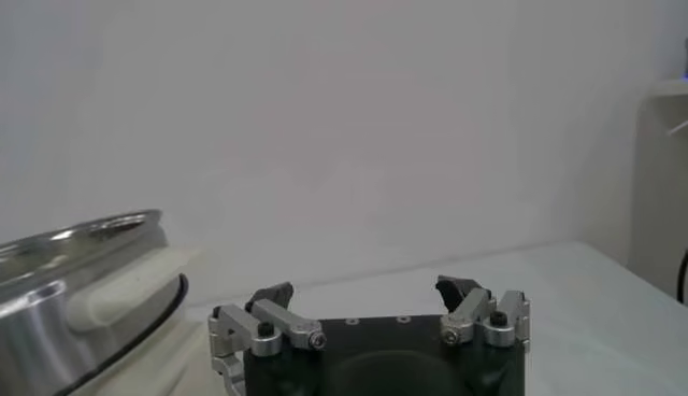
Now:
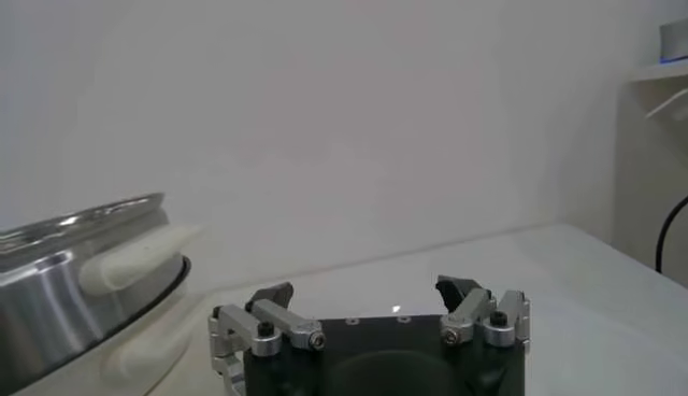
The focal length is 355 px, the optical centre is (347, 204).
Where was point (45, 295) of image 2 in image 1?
[34, 329]
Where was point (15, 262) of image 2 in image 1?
[6, 295]
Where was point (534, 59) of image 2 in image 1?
[550, 73]
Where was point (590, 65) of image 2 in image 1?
[609, 79]
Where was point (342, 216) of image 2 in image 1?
[348, 230]
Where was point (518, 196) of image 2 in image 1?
[530, 213]
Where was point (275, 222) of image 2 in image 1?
[280, 233]
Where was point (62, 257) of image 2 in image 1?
[55, 288]
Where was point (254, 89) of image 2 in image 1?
[261, 100]
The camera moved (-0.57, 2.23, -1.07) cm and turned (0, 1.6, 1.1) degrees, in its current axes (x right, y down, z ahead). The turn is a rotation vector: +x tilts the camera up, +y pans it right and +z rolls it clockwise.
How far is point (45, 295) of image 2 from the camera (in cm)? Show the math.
Match in image 1: (34, 329)
Lens distortion: small
With the camera's turn undone = (34, 329) rotated by (0, -1.6, -1.1) degrees = (18, 338)
Disparity in y = 338 − 295 = 43 px
Pixels from centre = 338 − 204 = 134 px
Depth = (focal length × move down − pixels from centre × move ahead) / disparity = (355 × 2.23 − 134 × (-1.07)) / 43 = (791.65 − (-143.38)) / 43 = 935.03 / 43 = 21.7 cm
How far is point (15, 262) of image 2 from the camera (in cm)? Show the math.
Match in image 1: (6, 295)
Lens distortion: small
With the camera's turn undone = (6, 295) rotated by (0, -1.6, -1.1) degrees = (-12, 304)
Disparity in y = 304 − 262 = 42 px
Pixels from centre = 304 − 204 = 100 px
Depth = (focal length × move down − pixels from centre × move ahead) / disparity = (355 × 2.23 − 100 × (-1.07)) / 42 = (791.65 − (-107)) / 42 = 898.65 / 42 = 21.4 cm
